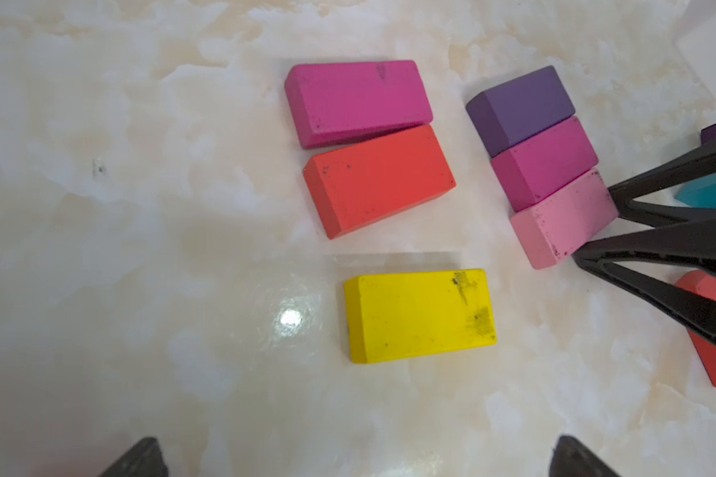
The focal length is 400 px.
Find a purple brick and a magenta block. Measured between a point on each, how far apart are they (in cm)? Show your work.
Purple brick: pixel (521, 107), depth: about 20.2 cm
Magenta block: pixel (552, 158), depth: about 20.2 cm
Difference in the image plane: about 2.9 cm
Depth difference = 20.2 - 20.2 = 0.0 cm
Distance = sqrt(difference in the image plane^2 + depth difference^2) = sqrt(2.9^2 + 0.0^2) = 2.9 cm
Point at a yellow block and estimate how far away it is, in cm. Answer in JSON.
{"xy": [410, 313], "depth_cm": 15.1}
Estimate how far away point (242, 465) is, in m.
0.130
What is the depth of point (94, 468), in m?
0.115
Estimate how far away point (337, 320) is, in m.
0.154
